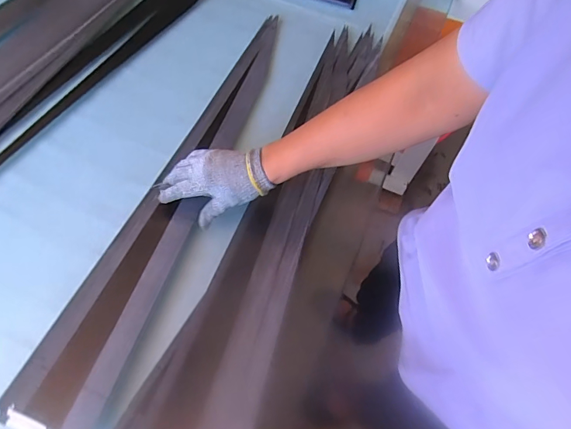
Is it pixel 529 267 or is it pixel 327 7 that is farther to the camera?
pixel 327 7

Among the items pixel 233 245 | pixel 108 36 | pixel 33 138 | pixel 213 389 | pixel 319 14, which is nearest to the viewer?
pixel 213 389

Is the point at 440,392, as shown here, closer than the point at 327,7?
Yes

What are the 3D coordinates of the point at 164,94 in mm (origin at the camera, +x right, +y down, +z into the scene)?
(-224, -221, 719)

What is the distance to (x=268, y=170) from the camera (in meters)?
0.509

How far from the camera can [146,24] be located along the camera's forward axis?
2.587ft

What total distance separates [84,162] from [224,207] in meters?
0.262

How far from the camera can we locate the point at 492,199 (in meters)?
0.291

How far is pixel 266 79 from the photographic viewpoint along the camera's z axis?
2.458 ft

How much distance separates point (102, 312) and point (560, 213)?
1.596ft

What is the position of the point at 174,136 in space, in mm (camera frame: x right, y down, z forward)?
(-189, -133, 661)

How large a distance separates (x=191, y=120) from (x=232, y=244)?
26.6 centimetres

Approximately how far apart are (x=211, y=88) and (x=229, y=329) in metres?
0.448

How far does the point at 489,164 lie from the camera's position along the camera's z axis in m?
0.298

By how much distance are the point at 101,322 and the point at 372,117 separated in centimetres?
41.0

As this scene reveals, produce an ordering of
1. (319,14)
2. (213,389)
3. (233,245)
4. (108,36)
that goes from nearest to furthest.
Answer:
(213,389) < (233,245) < (108,36) < (319,14)

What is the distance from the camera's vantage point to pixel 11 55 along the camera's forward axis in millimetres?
680

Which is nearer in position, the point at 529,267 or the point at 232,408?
the point at 529,267

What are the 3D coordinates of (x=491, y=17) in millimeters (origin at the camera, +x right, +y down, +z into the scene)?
(166, -159, 331)

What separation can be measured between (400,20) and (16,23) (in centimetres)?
81.9

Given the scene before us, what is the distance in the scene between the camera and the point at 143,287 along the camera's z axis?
506 millimetres

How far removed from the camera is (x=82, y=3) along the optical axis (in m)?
0.782

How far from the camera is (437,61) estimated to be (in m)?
0.401
